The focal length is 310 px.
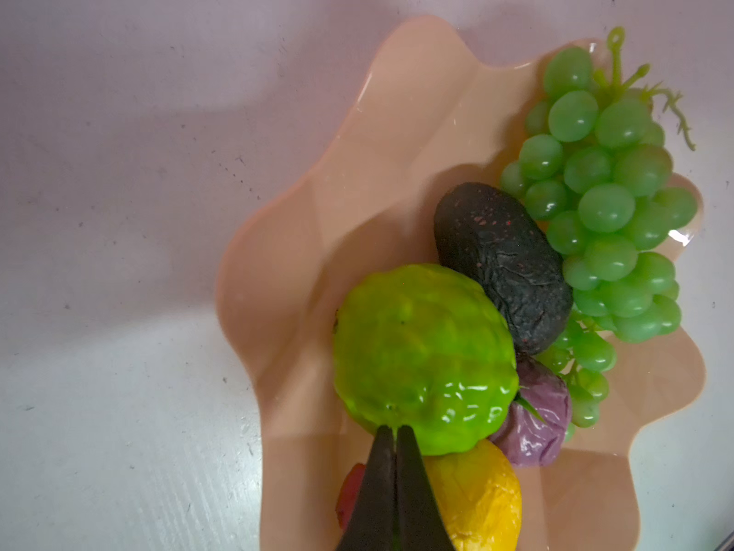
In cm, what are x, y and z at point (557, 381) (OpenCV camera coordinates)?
(9.8, 5.0, 15.0)

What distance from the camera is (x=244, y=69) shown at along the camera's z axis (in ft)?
0.491

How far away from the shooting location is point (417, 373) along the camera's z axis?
0.341 ft

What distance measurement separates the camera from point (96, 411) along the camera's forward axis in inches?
5.64

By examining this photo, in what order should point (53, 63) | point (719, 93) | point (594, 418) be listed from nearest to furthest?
point (53, 63) → point (594, 418) → point (719, 93)

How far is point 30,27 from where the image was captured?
12.9cm

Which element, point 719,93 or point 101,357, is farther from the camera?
point 719,93

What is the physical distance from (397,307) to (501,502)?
83 millimetres

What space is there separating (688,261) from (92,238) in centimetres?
43.1

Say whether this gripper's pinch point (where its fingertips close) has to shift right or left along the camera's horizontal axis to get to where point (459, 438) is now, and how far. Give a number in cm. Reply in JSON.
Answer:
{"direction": "right", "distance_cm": 2.7}

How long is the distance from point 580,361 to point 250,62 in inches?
8.74

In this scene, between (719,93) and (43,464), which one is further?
(719,93)

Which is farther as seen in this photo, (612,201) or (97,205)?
(97,205)

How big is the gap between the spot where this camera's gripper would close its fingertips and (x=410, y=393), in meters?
0.018

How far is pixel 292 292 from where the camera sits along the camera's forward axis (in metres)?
0.120

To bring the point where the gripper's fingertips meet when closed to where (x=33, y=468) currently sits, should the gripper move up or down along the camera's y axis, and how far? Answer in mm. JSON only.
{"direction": "down", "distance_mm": 24}

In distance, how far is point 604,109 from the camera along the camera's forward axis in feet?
0.384

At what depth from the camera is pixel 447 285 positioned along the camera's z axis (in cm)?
11.7

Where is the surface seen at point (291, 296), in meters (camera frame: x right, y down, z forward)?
(-0.028, 0.007, 0.119)

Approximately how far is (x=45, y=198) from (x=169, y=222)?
4.2cm

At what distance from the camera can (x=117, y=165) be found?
139mm

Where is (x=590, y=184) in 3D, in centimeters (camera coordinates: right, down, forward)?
(9.2, -3.5, 12.0)

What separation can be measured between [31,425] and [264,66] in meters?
0.175

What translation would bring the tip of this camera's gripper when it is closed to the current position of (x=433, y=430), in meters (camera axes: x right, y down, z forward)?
(0.017, 0.001, 0.012)

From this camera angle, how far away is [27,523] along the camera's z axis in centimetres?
14.0

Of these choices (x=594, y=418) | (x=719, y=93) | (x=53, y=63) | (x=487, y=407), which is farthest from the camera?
(x=719, y=93)

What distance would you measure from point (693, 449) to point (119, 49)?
0.517 metres
